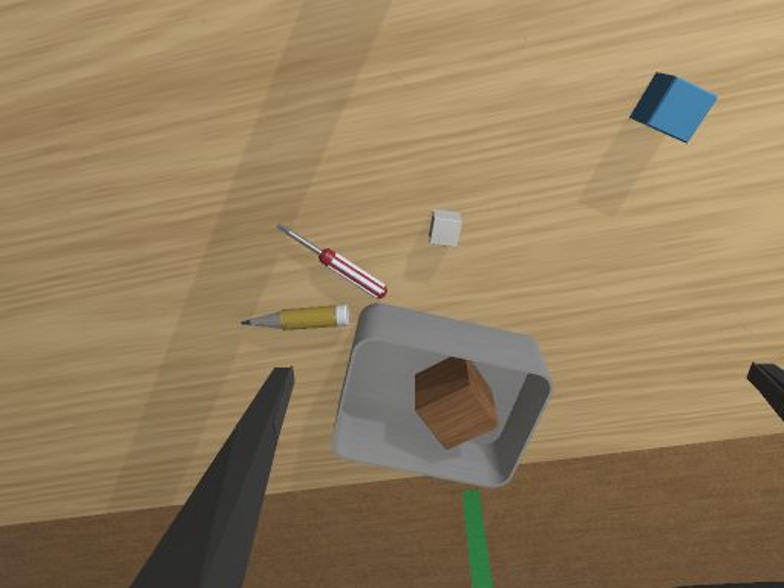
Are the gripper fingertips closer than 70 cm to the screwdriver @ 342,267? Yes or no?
Yes.
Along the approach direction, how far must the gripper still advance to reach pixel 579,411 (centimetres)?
Roughly 28.6 cm.
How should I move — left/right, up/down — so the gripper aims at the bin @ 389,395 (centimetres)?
Left: 3.4 cm, then down: 24.4 cm.
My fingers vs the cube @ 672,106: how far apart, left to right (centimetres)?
Right: 14.8 cm.
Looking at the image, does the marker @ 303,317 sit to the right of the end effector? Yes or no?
No.
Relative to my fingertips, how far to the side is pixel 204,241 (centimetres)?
Left: 18.5 cm.
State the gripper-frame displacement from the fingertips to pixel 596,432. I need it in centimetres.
Right: 16.7 cm, then down: 28.6 cm, then forward: 28.5 cm.
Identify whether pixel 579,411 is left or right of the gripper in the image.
Right.
